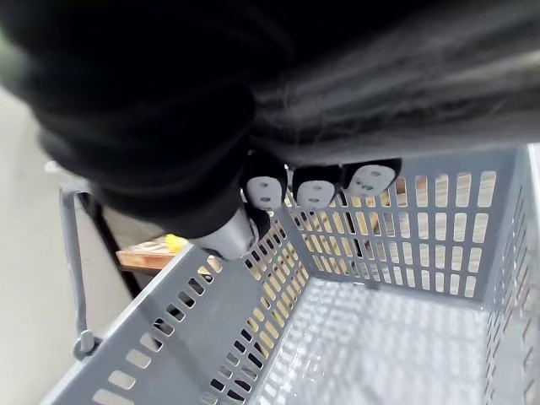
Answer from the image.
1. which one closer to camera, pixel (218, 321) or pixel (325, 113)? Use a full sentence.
Between pixel (218, 321) and pixel (325, 113), the one closer to the camera is pixel (325, 113).
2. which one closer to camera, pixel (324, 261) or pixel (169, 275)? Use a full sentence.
Between pixel (324, 261) and pixel (169, 275), the one closer to the camera is pixel (169, 275).
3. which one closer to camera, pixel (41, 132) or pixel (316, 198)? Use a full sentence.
Between pixel (41, 132) and pixel (316, 198), the one closer to the camera is pixel (41, 132).
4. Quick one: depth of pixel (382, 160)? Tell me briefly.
The camera's distance to pixel (382, 160) comes out to 8 cm.
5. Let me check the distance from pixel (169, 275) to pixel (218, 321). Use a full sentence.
The real-world distance between pixel (169, 275) and pixel (218, 321) is approximately 7 cm.
